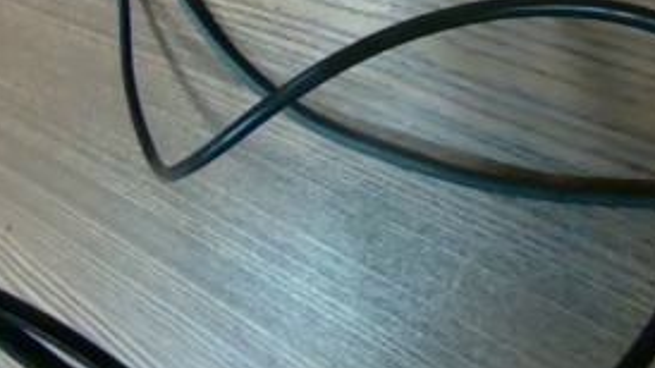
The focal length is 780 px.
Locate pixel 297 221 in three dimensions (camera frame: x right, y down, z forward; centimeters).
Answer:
(-0.8, 1.0, 20.9)

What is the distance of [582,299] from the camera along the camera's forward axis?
6.26 inches

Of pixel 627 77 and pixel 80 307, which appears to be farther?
pixel 80 307

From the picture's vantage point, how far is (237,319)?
233 millimetres

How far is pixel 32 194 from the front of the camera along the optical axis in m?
0.300

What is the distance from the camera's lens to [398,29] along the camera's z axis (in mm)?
173

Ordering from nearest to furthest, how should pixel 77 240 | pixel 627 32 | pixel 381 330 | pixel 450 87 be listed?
pixel 627 32, pixel 450 87, pixel 381 330, pixel 77 240

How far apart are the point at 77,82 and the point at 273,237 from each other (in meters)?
0.099

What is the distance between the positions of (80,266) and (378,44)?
0.529 ft

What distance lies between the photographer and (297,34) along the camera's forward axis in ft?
0.642

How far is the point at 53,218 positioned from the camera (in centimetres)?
29.3

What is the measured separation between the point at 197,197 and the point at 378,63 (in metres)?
0.081

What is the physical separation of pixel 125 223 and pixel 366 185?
0.106m

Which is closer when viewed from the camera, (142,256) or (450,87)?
(450,87)

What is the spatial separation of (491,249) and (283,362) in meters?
0.080

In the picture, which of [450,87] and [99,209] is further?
[99,209]

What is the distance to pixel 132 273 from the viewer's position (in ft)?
0.870

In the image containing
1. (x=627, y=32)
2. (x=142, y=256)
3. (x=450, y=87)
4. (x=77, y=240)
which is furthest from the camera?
(x=77, y=240)

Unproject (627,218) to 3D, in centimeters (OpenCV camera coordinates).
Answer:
(5.8, 0.7, 14.9)

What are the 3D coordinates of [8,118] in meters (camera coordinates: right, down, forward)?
(-0.123, -0.026, 0.302)

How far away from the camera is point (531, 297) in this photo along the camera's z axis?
0.547 feet

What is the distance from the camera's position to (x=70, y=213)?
0.285 m

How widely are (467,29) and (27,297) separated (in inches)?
8.98
